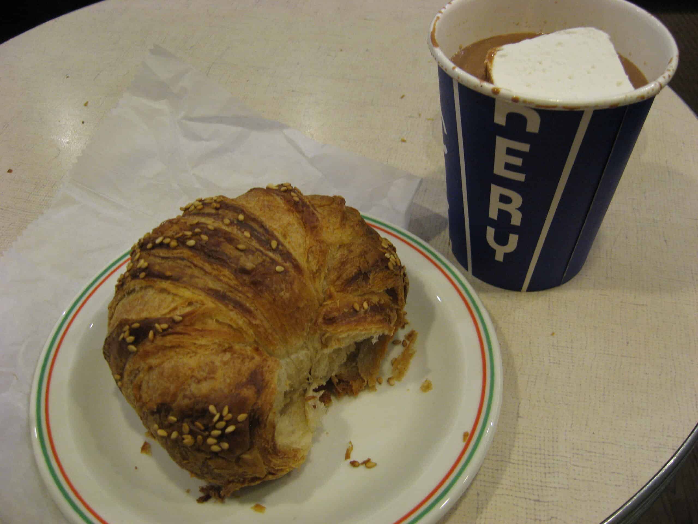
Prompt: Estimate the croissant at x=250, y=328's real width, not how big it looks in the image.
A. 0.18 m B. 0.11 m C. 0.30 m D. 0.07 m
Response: B

